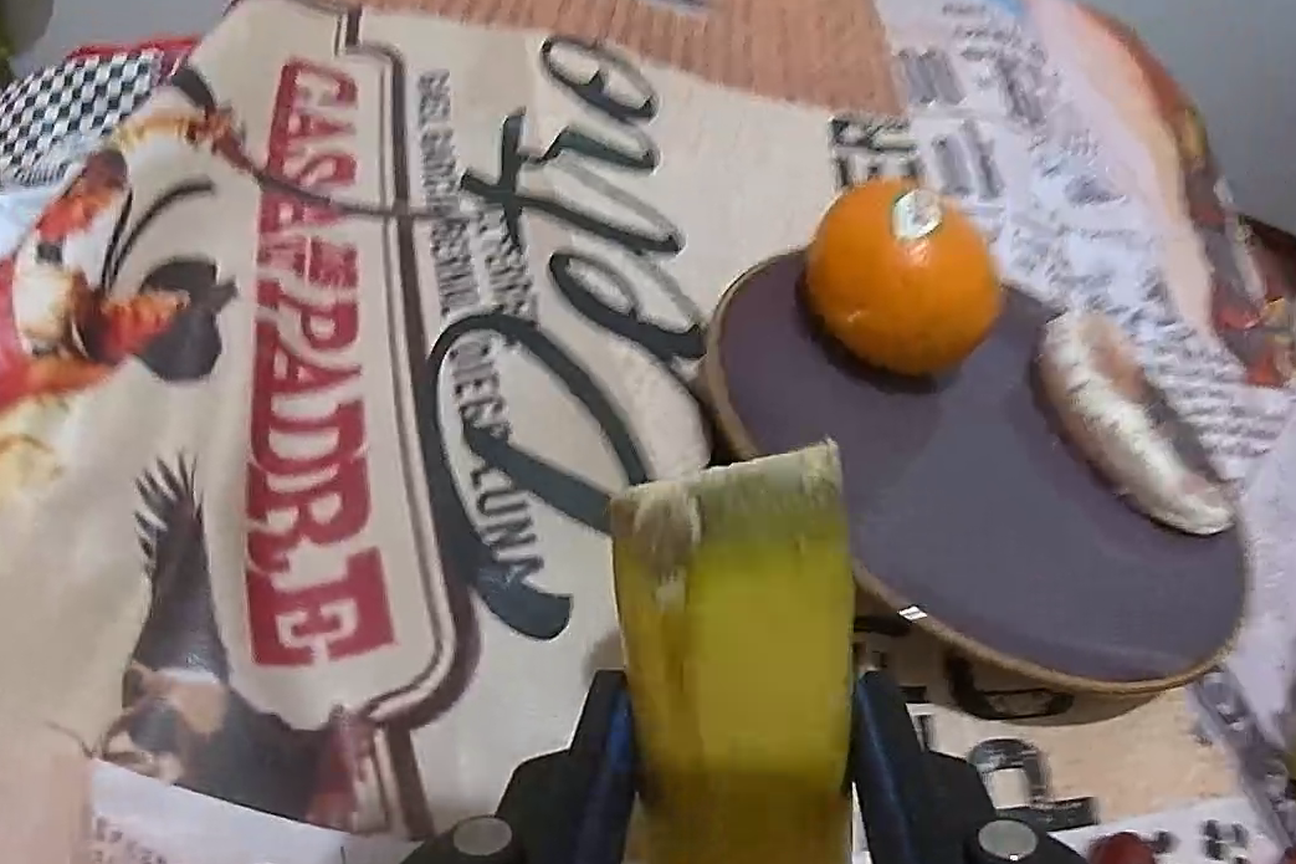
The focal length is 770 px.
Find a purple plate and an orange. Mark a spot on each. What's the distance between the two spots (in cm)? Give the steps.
Purple plate: pixel (997, 491), depth ≈ 23.2 cm
Orange: pixel (900, 275), depth ≈ 21.8 cm
Difference across the image ≈ 7.2 cm
Depth difference = 23.2 − 21.8 = 1.4 cm
Straight-line distance = √(difference across the image² + depth difference²) = √(7.2² + 1.4²) = 7.3 cm
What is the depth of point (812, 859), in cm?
10.8
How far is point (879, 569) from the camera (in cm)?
18.5
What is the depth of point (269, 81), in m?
0.224
